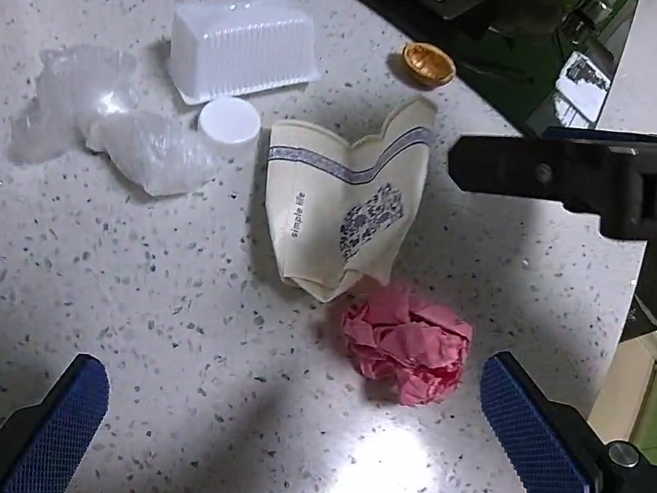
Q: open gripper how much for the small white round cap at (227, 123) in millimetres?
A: About 32 mm, judging by the image.
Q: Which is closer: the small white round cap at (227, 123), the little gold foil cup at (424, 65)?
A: The small white round cap.
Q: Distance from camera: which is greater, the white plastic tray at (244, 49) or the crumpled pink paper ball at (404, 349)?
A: the white plastic tray
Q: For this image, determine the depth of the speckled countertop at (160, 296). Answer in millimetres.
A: It's roughly 185 mm from the lens.
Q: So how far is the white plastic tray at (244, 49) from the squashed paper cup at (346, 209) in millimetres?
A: I get 96 mm.
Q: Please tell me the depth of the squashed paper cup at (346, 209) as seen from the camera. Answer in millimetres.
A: 208 mm.
